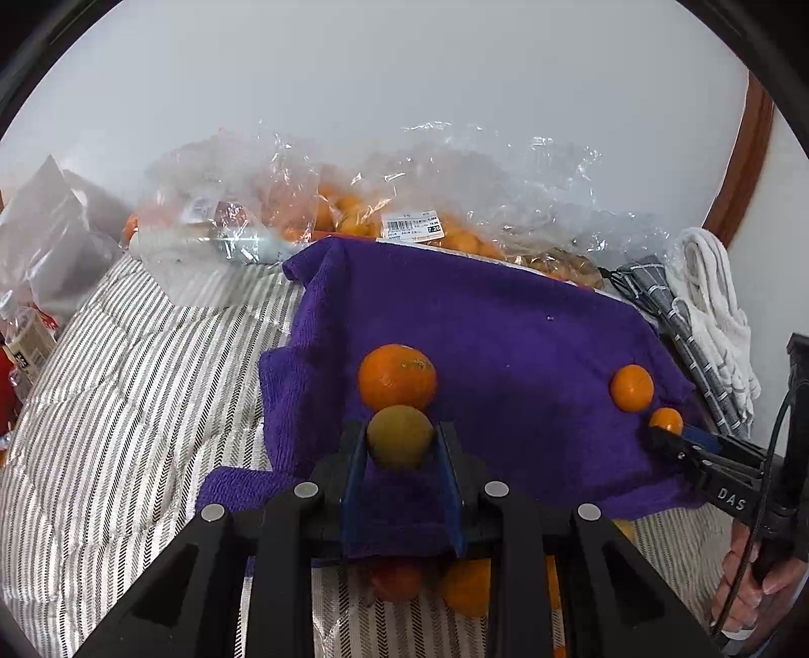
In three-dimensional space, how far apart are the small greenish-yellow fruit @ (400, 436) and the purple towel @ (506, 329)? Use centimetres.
Around 16.8 cm.
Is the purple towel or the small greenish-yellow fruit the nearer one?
The small greenish-yellow fruit.
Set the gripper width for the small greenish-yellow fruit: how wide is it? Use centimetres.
Around 2.3 cm.
